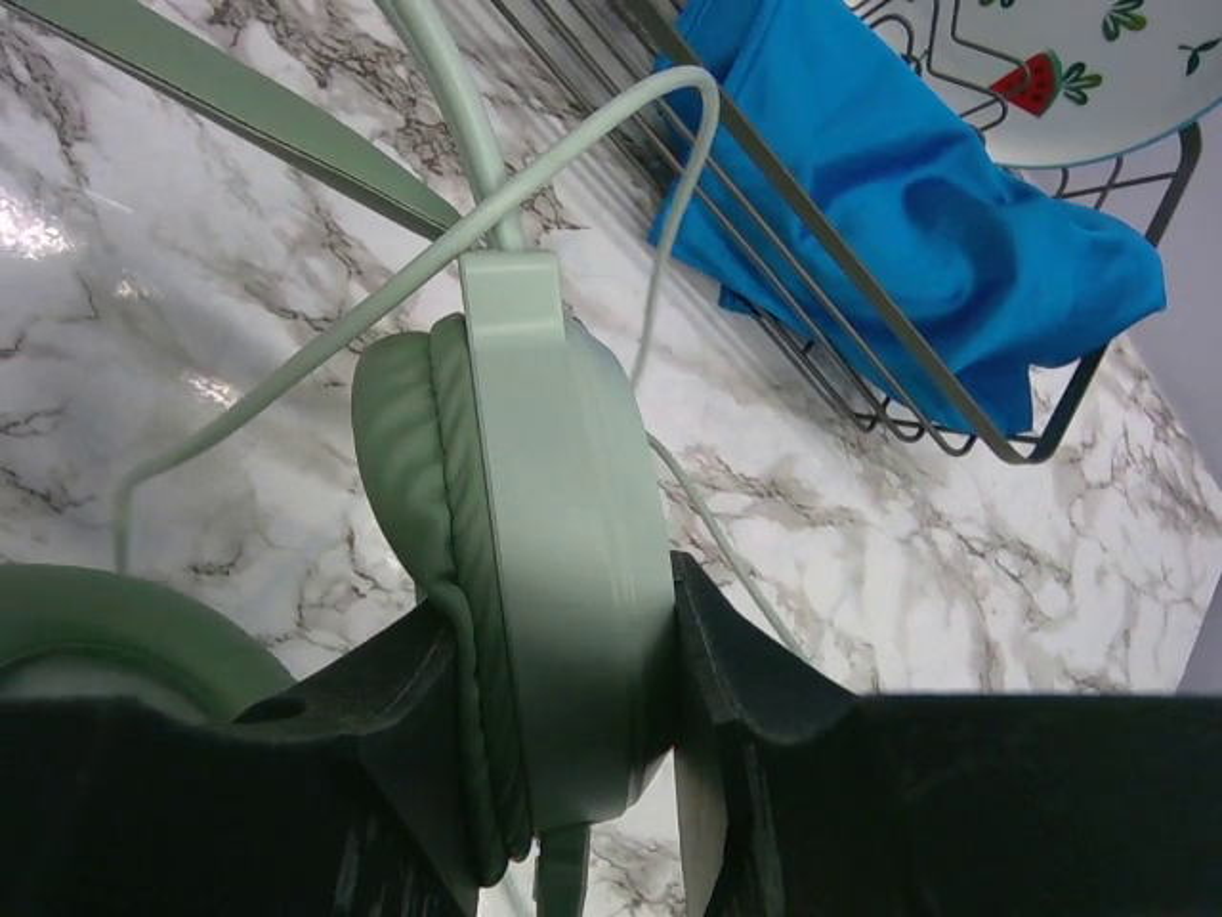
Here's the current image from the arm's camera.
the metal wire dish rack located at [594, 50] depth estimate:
35.8 centimeters
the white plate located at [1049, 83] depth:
39.3 centimeters
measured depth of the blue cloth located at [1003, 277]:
31.1 centimeters
